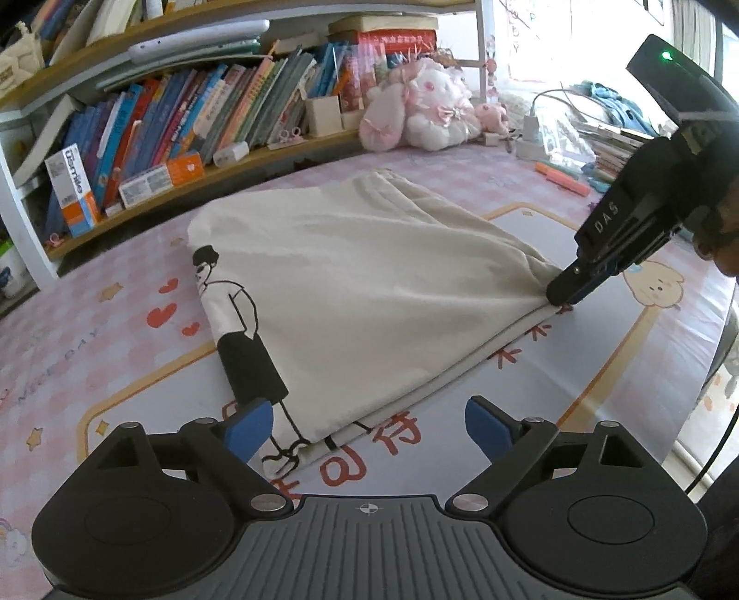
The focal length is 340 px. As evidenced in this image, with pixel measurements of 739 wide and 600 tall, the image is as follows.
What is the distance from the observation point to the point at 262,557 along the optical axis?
1.66 inches

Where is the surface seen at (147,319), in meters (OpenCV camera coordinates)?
(-0.204, 0.008, 0.264)

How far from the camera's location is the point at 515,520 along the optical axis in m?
0.049

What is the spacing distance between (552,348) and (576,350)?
19mm

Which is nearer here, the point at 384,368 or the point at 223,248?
the point at 384,368

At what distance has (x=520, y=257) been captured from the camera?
255mm

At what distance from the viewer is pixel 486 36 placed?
502 mm

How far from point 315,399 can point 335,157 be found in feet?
1.698

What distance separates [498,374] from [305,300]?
0.148 m

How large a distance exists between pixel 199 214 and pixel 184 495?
1.158ft

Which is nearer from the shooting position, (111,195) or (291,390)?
(291,390)

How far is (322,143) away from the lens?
0.538 metres

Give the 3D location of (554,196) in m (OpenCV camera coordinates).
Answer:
(0.244, -0.153, 0.390)

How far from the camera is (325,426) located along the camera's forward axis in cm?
17.6

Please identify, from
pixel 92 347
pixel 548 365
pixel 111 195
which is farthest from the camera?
pixel 111 195

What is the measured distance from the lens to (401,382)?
0.194 m

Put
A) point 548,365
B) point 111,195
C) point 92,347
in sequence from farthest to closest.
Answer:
1. point 111,195
2. point 92,347
3. point 548,365

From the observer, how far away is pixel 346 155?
584 millimetres

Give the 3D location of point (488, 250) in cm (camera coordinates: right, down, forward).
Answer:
(9.9, -5.1, 27.2)

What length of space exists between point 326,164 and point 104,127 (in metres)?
0.400

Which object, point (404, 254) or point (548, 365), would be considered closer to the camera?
point (548, 365)

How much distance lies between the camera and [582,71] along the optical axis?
1098 mm

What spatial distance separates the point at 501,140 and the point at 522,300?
49.6 cm
